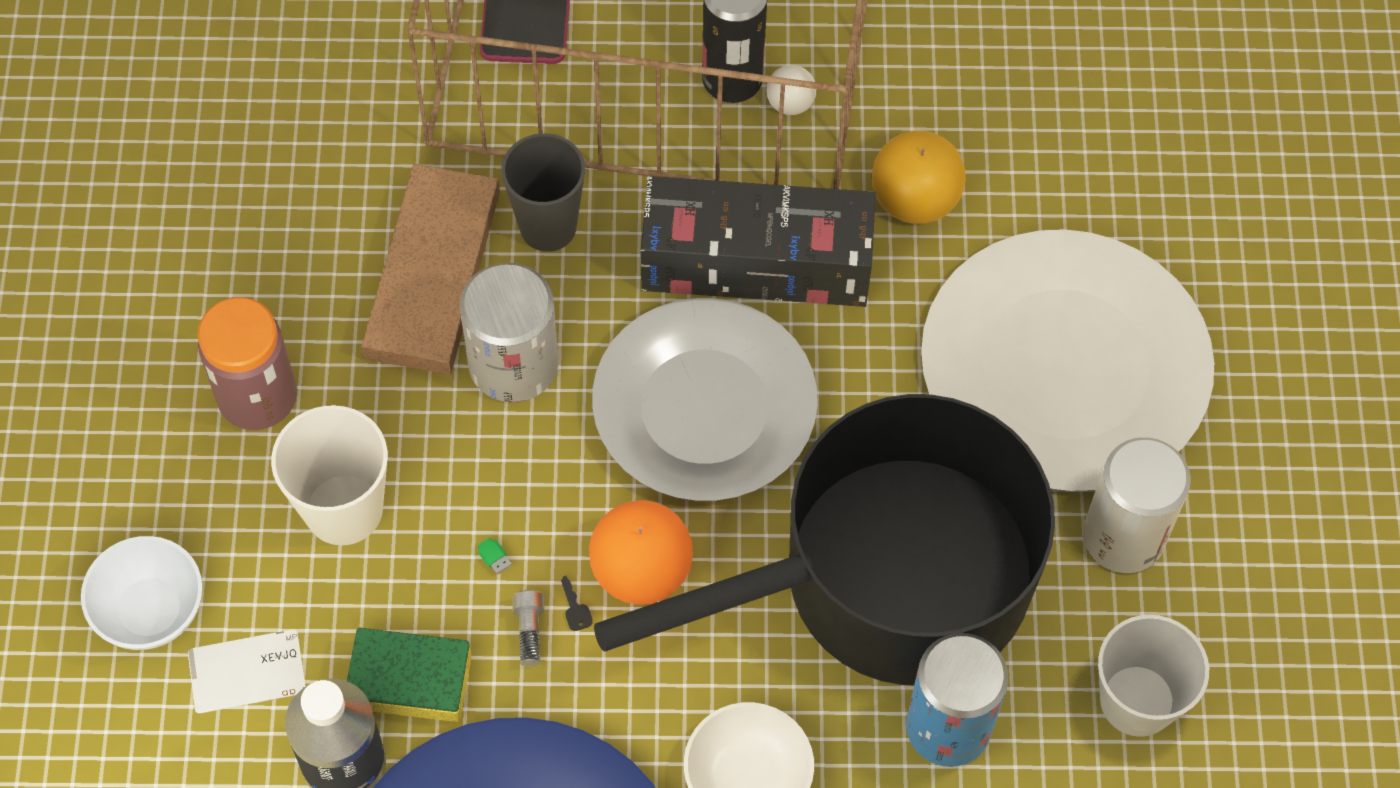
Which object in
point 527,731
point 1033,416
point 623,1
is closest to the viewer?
point 527,731

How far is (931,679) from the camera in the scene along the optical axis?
1936 millimetres

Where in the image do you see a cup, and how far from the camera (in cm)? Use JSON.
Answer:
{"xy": [544, 189], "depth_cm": 222.8}

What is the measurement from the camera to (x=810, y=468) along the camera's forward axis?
80.57 inches

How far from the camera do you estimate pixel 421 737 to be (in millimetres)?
2041

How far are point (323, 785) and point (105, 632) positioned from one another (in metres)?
0.22

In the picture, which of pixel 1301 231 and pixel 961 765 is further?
pixel 1301 231

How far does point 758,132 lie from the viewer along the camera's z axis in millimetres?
2283

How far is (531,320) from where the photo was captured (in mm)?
2076

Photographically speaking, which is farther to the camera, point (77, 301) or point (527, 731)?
point (77, 301)

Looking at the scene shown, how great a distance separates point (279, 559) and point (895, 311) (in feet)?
1.79

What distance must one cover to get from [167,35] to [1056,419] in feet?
2.77

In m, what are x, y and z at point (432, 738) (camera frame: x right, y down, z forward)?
(-0.204, 0.263, 2.022)

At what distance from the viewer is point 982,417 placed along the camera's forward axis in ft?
6.71

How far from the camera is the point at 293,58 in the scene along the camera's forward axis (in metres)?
2.31

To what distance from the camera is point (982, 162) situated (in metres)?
2.27

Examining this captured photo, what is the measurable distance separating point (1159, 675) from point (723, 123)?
607mm

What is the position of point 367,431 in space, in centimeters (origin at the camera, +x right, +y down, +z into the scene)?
(-25.9, 2.9, 206.1)
